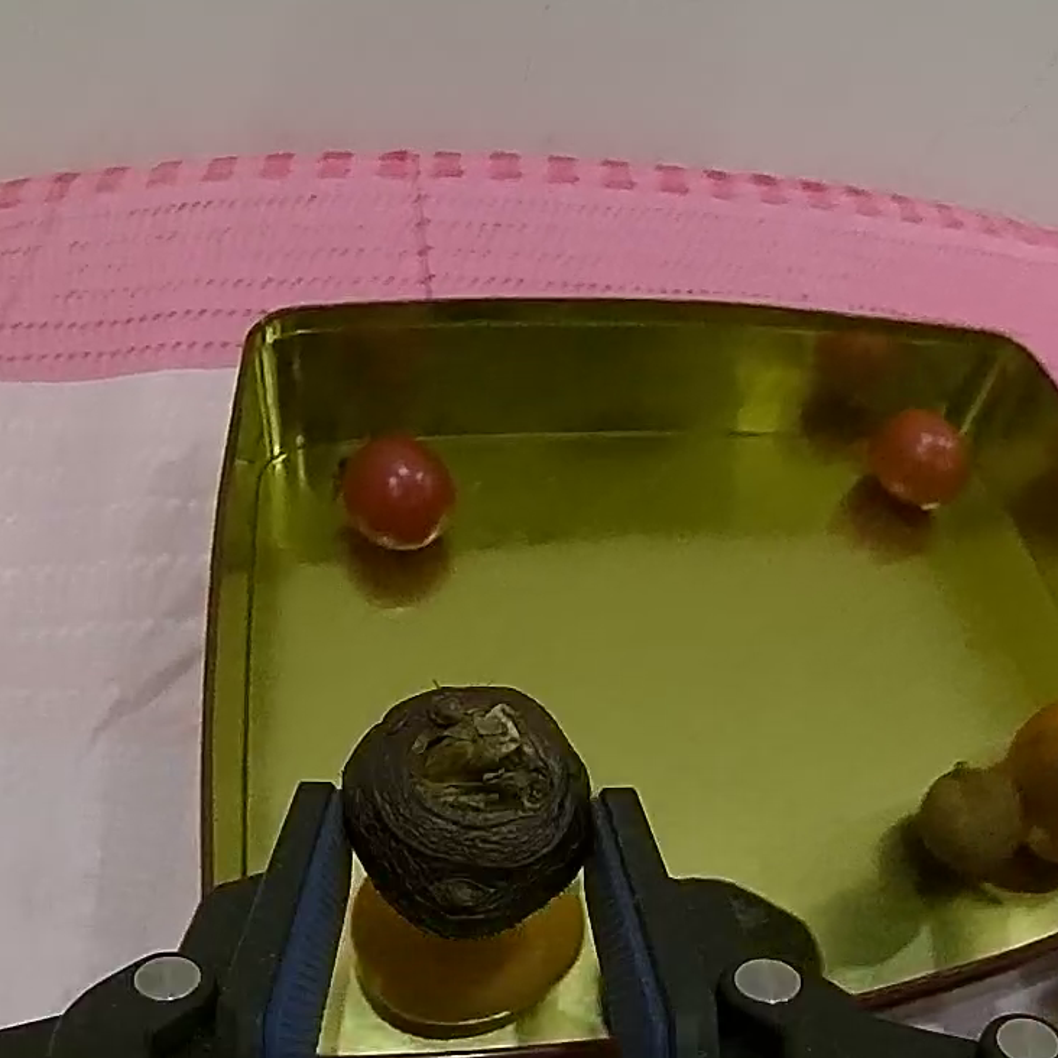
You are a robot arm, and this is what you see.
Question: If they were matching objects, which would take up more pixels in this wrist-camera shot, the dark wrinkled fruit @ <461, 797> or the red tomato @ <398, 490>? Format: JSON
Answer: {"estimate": "the dark wrinkled fruit"}

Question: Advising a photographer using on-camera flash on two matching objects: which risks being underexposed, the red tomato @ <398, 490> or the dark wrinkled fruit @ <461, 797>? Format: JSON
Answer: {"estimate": "the red tomato"}

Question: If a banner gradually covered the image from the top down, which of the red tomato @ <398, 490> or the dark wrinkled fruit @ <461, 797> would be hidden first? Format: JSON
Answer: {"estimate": "the red tomato"}

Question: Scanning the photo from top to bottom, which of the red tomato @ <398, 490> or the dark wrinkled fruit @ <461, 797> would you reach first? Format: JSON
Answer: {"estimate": "the red tomato"}

